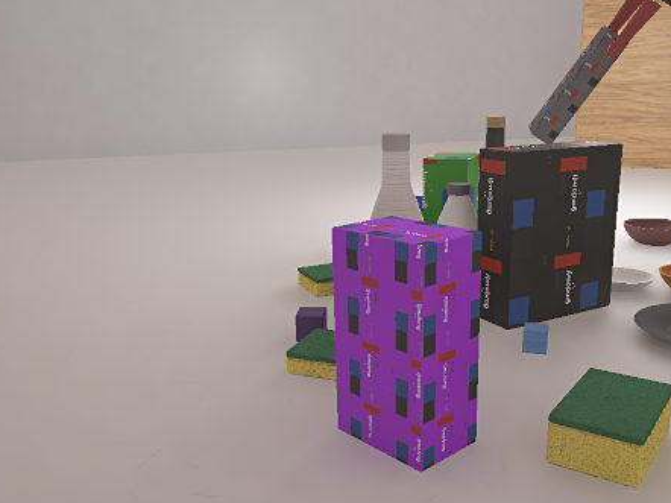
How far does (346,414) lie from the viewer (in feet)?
1.826

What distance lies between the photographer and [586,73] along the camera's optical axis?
1.061 metres

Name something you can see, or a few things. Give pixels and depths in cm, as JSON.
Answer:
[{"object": "box", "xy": [547, 230], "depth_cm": 78.4}, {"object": "cube", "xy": [310, 321], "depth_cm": 76.4}]

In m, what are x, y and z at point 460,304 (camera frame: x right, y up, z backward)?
(0.093, -0.039, -0.497)

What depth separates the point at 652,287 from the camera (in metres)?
0.932

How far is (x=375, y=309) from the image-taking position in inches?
19.93

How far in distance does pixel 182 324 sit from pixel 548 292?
45.0 centimetres

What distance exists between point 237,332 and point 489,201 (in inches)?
13.22

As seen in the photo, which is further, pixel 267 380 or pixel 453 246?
pixel 267 380

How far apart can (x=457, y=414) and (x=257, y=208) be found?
46.92 inches

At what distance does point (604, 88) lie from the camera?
2253mm

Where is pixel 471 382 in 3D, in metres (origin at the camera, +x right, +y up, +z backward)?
(0.106, -0.102, -0.522)

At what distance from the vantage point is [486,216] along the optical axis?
0.796 meters

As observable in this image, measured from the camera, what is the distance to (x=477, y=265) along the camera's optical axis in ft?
1.647

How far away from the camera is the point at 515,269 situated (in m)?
0.773

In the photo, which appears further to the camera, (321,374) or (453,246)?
(321,374)

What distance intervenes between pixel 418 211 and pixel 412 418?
0.923ft
